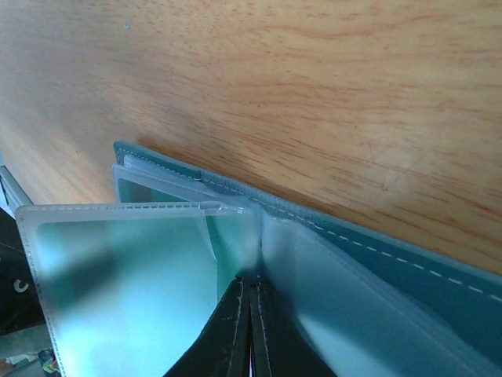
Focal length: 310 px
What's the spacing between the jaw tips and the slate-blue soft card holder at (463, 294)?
5.7 cm
